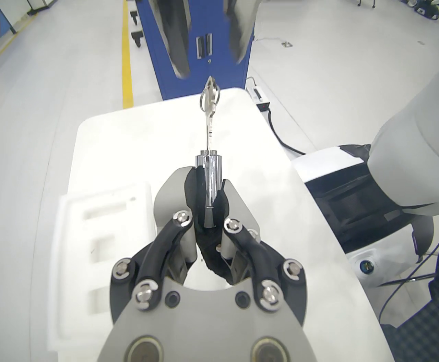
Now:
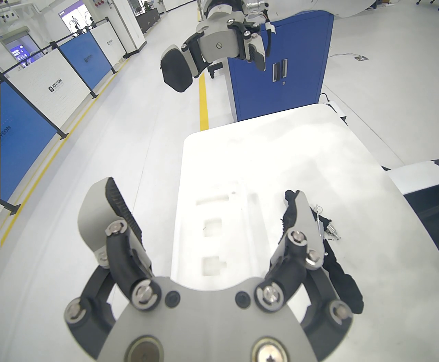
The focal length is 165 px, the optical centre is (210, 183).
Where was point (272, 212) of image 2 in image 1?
hidden
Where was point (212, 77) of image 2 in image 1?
[138, 46]
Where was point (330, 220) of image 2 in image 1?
hidden
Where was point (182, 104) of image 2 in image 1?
[100, 76]
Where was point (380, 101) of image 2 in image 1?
[299, 89]
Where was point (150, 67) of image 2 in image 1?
[62, 27]
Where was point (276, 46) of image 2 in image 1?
[198, 17]
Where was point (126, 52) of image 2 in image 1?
[31, 8]
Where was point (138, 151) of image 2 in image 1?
[42, 135]
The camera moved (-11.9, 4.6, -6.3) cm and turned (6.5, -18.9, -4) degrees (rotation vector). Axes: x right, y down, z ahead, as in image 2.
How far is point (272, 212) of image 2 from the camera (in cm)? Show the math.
In image 1: hidden, so can't triangulate
Estimated depth ≈ 43.8 cm
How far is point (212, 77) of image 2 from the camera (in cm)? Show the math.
In image 1: (138, 46)
Lens distortion: too large to triangulate
Estimated depth ≈ 241.5 cm
